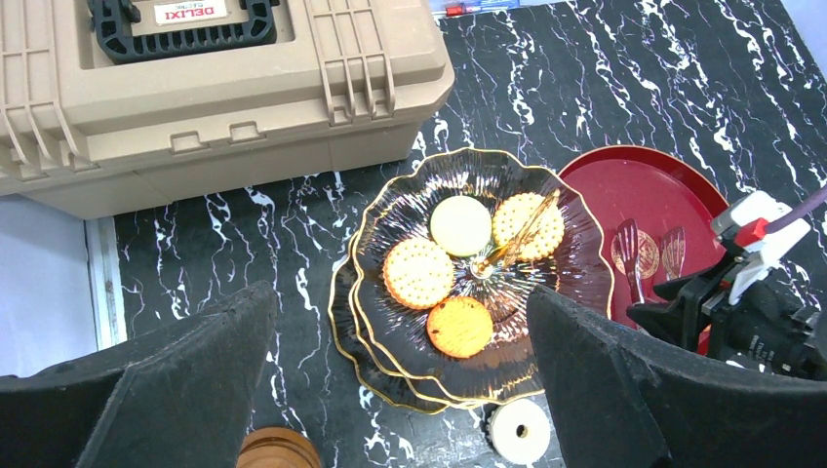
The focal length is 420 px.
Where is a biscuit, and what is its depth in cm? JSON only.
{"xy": [460, 324], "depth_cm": 27.7}
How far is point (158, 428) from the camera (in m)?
0.08
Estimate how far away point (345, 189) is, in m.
0.56
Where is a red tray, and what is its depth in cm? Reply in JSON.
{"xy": [639, 184], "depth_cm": 60.1}
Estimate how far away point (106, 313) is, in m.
0.49
